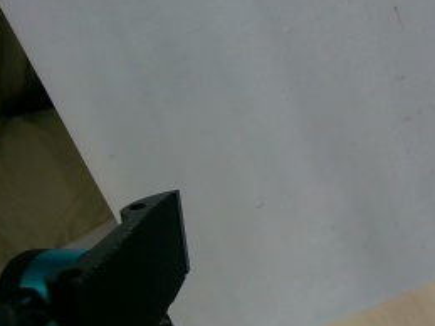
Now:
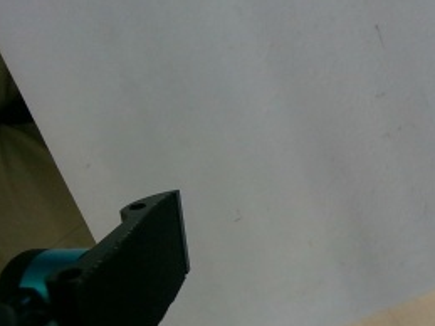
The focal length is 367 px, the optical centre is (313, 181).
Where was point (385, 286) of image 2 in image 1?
[406, 269]
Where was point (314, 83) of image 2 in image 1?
[333, 67]
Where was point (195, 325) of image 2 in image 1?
[221, 309]
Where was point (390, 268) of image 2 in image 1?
[411, 250]
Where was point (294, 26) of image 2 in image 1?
[312, 9]
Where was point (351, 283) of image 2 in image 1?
[373, 266]
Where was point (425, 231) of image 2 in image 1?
out of view
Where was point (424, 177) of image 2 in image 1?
out of view
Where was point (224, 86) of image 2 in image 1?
[243, 73]
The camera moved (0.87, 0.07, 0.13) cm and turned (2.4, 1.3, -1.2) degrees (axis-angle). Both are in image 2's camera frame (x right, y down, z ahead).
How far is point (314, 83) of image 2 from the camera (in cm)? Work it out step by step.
In image 1: (333, 67)
Lens distortion: small
With the camera's turn undone = (333, 67) rotated by (-2.4, -1.3, 1.2) degrees = (327, 84)
Disparity in x = 327 - 314 = 13 px
Pixels from centre = 327 - 313 = 14 px
Depth = (focal length * move right - pixels from centre * move ahead) / disparity = (367 * 0.87 - 14 * 0.13) / 13 = (319.29 - 1.82) / 13 = 317.47 / 13 = 24.4 cm
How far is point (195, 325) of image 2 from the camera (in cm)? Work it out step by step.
In image 1: (221, 309)
Lens distortion: small
With the camera's turn undone = (221, 309) rotated by (-2.4, -1.3, 1.2) degrees = (208, 325)
Disparity in x = 208 - 195 = 13 px
Pixels from centre = 208 - 313 = -105 px
Depth = (focal length * move right - pixels from centre * move ahead) / disparity = (367 * 0.87 - (-105) * 0.13) / 13 = (319.29 - (-13.65)) / 13 = 332.94 / 13 = 25.6 cm
